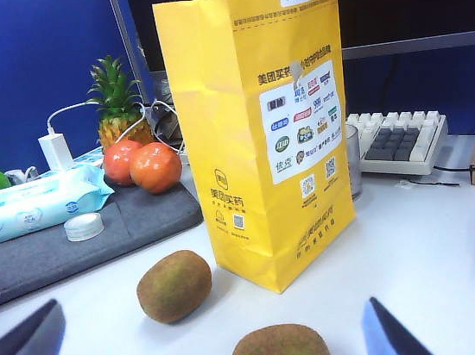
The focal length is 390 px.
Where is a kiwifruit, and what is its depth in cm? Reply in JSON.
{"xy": [281, 344], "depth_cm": 26.6}
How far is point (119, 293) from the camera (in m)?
0.436
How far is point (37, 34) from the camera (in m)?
0.787
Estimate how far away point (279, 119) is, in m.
0.338
